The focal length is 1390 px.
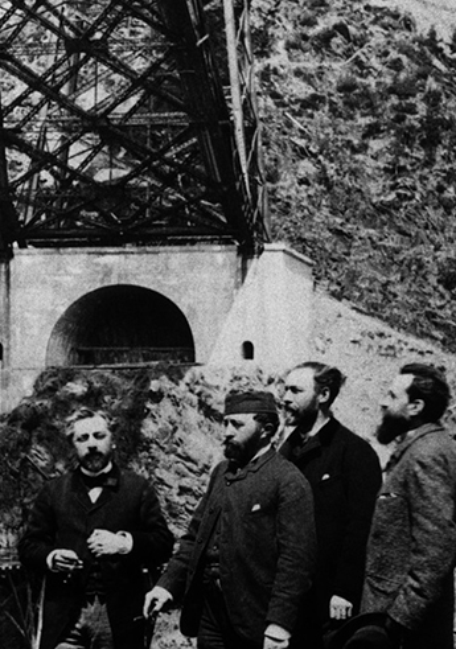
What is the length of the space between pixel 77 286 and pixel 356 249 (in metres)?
12.8

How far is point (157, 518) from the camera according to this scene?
7.40m

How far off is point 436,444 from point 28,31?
3527cm

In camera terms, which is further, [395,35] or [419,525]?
[395,35]

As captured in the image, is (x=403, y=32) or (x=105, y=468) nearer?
(x=105, y=468)

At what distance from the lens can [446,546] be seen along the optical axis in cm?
634

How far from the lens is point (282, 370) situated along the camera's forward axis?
969 inches

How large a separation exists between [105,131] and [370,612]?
18014 mm

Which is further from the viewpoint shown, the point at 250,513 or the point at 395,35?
the point at 395,35

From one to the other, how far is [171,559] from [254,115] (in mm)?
18146

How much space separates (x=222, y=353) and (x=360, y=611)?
1794 cm

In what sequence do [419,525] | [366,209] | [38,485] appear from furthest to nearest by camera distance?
[366,209]
[38,485]
[419,525]

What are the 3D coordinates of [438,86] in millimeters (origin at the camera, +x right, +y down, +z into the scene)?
(6112, -6926, 40928)

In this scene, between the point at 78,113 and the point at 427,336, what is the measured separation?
14.3 meters

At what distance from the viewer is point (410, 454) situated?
6.54 metres

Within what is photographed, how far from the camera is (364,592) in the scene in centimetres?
664

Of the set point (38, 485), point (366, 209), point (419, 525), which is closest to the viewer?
point (419, 525)

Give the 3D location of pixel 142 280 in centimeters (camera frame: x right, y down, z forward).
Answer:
(-154, -78, 2483)

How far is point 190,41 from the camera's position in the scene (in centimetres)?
2174

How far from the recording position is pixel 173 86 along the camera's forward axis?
36106mm

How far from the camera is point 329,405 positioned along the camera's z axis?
7.52 metres

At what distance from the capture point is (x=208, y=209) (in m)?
25.1

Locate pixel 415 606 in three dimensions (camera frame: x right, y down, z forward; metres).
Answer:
(0.85, 1.27, 6.27)
